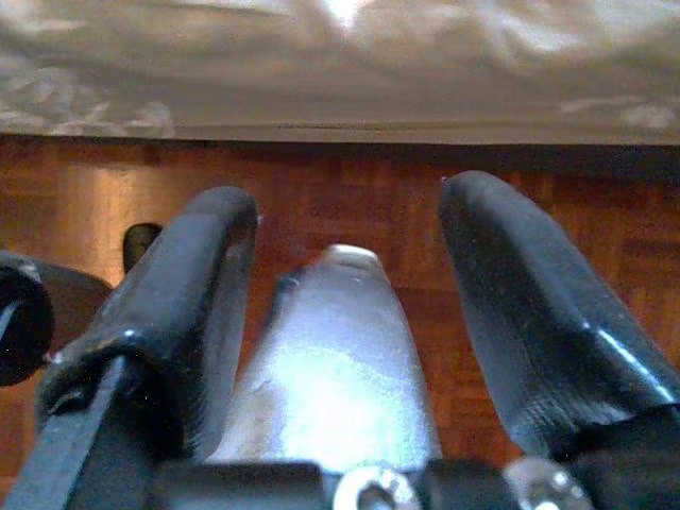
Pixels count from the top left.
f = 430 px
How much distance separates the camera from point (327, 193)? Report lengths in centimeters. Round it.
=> ~67 cm
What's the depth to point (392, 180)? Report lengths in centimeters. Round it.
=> ~68 cm
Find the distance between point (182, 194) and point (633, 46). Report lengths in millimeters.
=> ~576 mm
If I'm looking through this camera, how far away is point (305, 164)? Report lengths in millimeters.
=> ~662 mm
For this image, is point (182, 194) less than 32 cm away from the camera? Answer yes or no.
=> No
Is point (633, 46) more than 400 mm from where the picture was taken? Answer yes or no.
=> No
